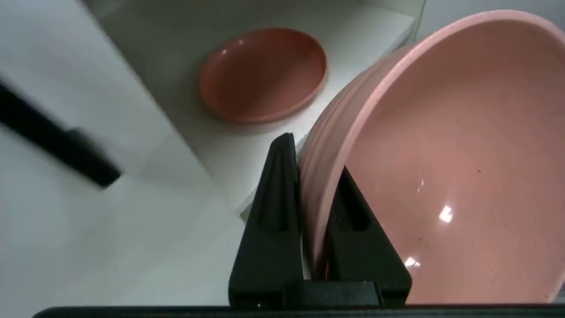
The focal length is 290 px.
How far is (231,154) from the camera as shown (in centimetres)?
34.2

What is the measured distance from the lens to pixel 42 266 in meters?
0.14

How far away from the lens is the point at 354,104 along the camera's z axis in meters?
0.09

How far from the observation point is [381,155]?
0.530ft

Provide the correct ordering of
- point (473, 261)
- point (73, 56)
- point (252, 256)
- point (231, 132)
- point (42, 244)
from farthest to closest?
point (231, 132), point (473, 261), point (42, 244), point (73, 56), point (252, 256)

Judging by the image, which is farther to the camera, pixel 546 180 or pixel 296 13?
pixel 296 13

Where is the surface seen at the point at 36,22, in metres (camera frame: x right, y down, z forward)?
(-0.082, -0.047, 0.098)

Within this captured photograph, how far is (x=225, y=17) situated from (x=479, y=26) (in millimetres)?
479

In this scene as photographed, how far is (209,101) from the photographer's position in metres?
0.37

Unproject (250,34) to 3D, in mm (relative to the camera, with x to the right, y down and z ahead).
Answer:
(-47, -193, 432)

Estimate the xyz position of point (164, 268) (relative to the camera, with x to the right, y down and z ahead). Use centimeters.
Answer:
(-8.9, 7.9, 21.9)

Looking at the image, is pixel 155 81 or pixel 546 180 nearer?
pixel 546 180

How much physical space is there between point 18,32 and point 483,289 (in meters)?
0.23

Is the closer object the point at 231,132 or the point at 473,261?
the point at 473,261

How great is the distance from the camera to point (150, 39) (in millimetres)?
500

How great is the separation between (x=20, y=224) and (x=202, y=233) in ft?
0.41

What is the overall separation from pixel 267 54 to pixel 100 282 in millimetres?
342

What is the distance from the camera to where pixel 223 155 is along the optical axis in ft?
1.12

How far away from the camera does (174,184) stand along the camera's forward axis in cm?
18.4

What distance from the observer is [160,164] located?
16.8cm

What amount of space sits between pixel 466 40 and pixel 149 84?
0.43 m

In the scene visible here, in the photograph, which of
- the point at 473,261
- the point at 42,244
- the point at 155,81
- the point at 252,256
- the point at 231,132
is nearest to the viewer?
the point at 252,256
